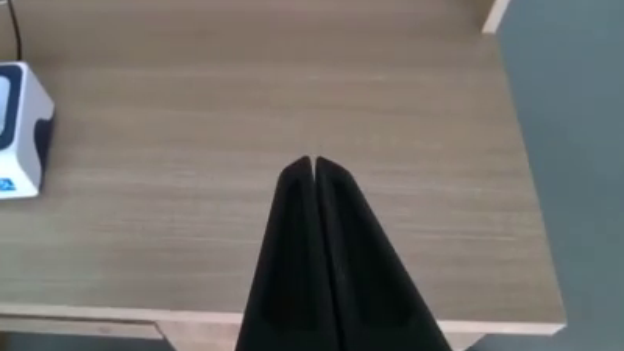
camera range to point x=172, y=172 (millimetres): 483
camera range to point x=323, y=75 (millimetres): 567
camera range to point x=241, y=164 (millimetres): 494
